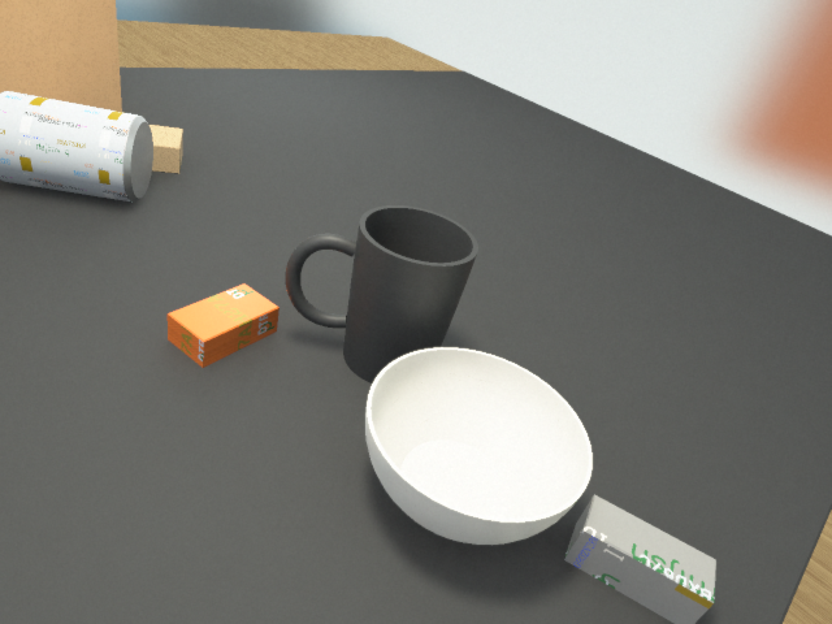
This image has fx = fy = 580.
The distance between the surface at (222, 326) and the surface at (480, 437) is 7 inches.
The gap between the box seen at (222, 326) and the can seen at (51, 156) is 6 inches.
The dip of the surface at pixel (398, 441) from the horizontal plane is 47°.
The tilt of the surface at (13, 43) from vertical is 0°.
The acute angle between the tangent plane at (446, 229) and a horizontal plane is 88°.
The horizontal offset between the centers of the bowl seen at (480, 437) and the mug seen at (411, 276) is 5 inches.
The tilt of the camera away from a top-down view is 56°.
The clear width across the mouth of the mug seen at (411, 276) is 3 inches.
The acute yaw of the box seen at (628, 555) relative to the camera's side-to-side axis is 28°.
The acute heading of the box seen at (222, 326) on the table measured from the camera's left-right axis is 54°.
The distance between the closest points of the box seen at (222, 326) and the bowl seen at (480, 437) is 4 inches.
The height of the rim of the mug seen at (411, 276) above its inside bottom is 4 inches.
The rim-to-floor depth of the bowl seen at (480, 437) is 2 inches.
